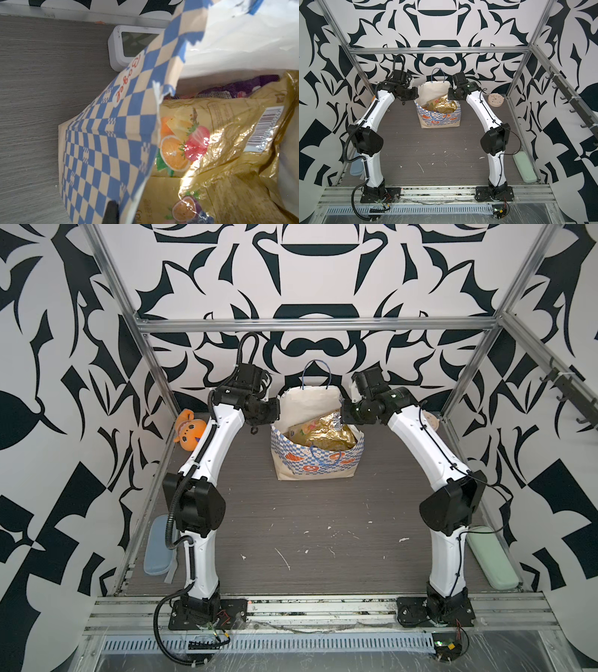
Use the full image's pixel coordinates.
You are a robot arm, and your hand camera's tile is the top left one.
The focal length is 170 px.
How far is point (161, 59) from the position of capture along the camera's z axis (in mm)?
85

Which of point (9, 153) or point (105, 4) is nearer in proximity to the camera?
point (9, 153)

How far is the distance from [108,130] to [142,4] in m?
0.385

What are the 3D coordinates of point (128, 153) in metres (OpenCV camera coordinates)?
(-0.011, 0.020, 0.087)

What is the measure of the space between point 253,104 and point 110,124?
0.170m

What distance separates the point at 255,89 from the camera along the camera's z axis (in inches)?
8.61

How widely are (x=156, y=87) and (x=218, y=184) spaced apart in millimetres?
185

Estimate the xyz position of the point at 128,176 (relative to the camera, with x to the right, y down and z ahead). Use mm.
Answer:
(-11, 29, 83)

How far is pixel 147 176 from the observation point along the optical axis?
0.073m

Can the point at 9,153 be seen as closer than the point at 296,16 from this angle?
No

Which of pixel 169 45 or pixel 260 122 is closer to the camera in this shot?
pixel 169 45

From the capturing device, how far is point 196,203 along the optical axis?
20.7cm

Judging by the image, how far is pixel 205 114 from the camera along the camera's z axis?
0.196 meters

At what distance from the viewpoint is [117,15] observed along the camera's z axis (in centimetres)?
41.2

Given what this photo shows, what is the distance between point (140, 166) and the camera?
7.7cm

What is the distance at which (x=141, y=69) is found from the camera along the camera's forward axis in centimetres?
9.8

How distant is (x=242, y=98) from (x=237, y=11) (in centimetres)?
12.2
